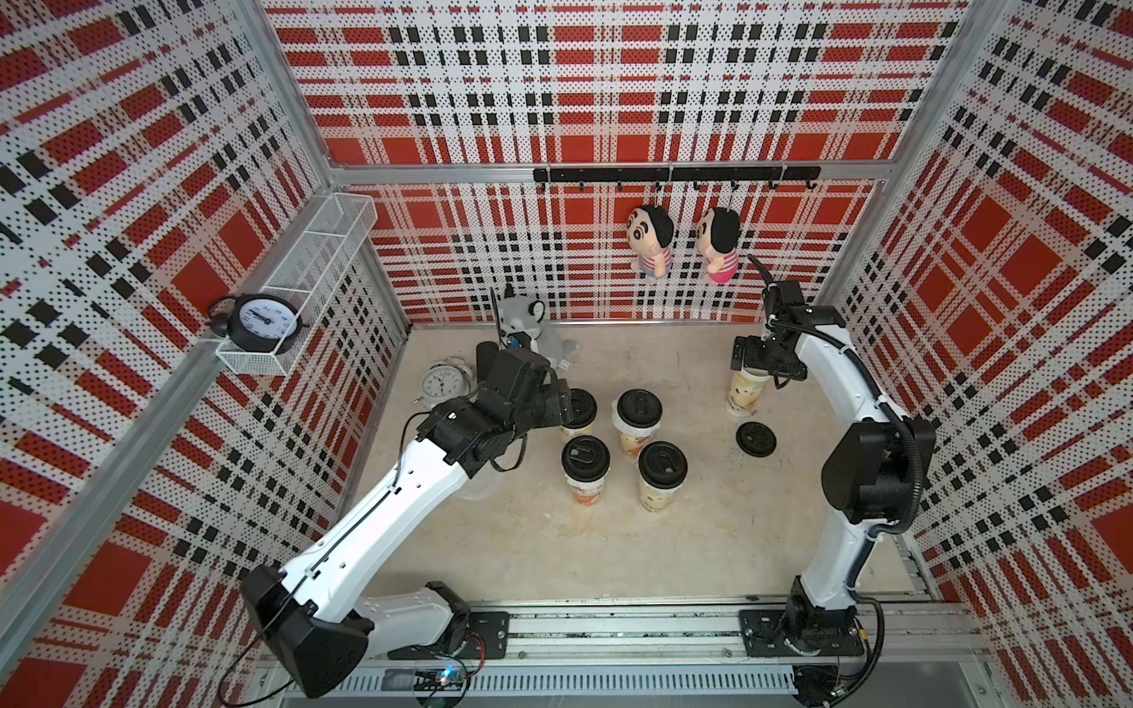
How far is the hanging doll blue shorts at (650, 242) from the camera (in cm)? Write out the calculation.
Edges: (650, 203), (650, 280)
Real span ≈ 16.7 cm
Apparent span = 280 - 203 = 77 px
Focal length ≈ 430 px
Depth = focal length * real span / apparent span = 430 * 16.7 / 77 = 93.3 cm
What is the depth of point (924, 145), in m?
0.86
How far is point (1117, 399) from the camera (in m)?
0.55
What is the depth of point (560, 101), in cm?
82.3
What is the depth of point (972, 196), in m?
0.76
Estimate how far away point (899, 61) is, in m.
0.78
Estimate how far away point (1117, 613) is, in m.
0.56
